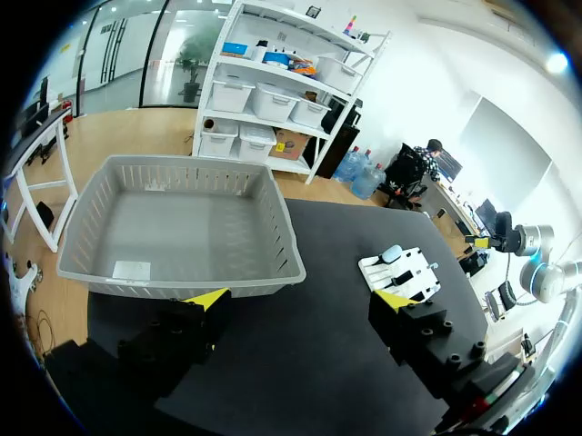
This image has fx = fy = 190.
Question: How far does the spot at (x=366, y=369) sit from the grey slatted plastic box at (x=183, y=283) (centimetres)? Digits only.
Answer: 30.0

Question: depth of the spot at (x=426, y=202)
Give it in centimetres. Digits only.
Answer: 254.5

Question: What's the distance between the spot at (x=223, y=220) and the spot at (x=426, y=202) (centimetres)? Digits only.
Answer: 309.2

